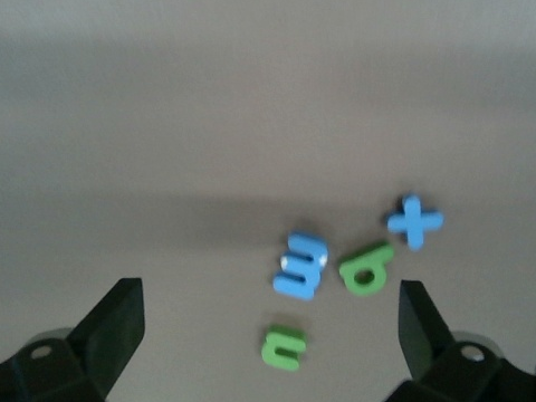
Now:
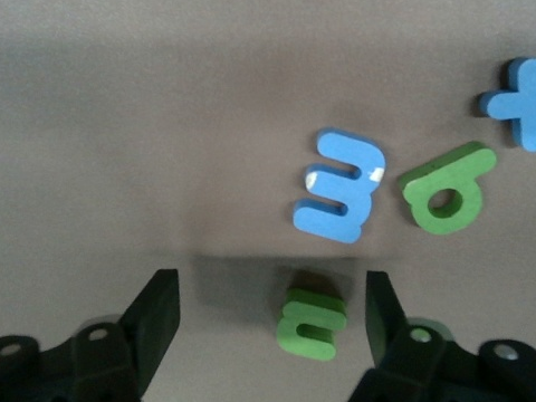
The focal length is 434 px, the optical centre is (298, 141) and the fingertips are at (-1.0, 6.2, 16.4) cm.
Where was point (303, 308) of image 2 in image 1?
[278, 337]
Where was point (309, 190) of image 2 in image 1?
[283, 267]
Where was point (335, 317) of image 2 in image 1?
[299, 343]
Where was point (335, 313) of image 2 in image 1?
[299, 340]
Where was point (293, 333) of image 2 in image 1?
[272, 352]
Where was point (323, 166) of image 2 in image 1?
[291, 254]
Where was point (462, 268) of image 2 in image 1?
[377, 316]
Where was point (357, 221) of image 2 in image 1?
[312, 287]
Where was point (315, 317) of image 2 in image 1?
[286, 342]
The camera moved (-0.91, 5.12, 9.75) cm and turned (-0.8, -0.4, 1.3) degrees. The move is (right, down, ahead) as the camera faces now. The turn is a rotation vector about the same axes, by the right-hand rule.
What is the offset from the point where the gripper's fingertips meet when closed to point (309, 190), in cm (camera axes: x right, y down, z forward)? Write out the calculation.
Same point in image 1: (283, 267)
Lens distortion: small
Corrected for the turn = (283, 267) rotated by (0.8, 0.4, -1.3) degrees = (289, 261)
Disparity in y = 261 − 190 = 71 px
Pixels from centre = 261 − 141 = 120 px
Depth = (focal length × move down − pixels from centre × move ahead) ÷ disparity = (434 × 5.12 − 120 × 9.75) ÷ 71 = (2222.08 − 1170) ÷ 71 = 1052.08 ÷ 71 = 14.8 cm
Right of the camera = (x − centre x) × depth ÷ focal length = (309 − 298) × 14.8 ÷ 434 = 0.4 cm
Down from the camera = (y − centre y) × depth ÷ focal length = (190 − 141) × 14.8 ÷ 434 = 1.7 cm
From the fingertips = (right, down, depth) − fingertips = (0.4, 1.7, 14.8) − (-1.0, 6.2, 16.4) = (1.4, -4.5, -1.6) cm
Would the fingertips close on that exact spot? no
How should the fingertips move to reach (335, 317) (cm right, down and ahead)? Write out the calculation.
Same point in image 1: (299, 343)
Lens distortion: small
Corrected for the turn = (299, 343) rotated by (0.8, 0.4, -1.3) degrees = (306, 336)
Disparity in x = 306 − 335 = -29 px
Pixels from centre = 306 − 298 = 8 px
Depth = (focal length × move right − pixels from centre × move ahead) ÷ disparity = (434 × (-0.91) − 8 × 9.75) ÷ (-29) = (-394.94 − 78) ÷ (-29) = -472.94 ÷ (-29) = 16.3 cm
Right of the camera = (x − centre x) × depth ÷ focal length = (335 − 298) × 16.3 ÷ 434 = 1.4 cm
Down from the camera = (y − centre y) × depth ÷ focal length = (317 − 141) × 16.3 ÷ 434 = 6.6 cm
From the fingertips = (right, down, depth) − fingertips = (1.4, 6.6, 16.3) − (-1.0, 6.2, 16.4) = (2.4, 0.4, -0.1) cm
Would the fingertips close on that exact spot? maybe
